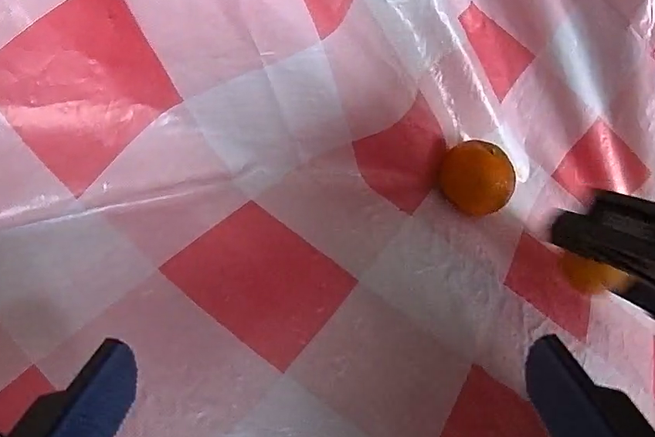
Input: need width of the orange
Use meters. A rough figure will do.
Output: For the orange, the width is 0.04 m.
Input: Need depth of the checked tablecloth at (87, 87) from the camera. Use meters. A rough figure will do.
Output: Along the camera's viewing axis, the checked tablecloth is 0.14 m out.
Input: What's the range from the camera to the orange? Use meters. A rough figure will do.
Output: The camera sees the orange at a depth of 0.23 m.
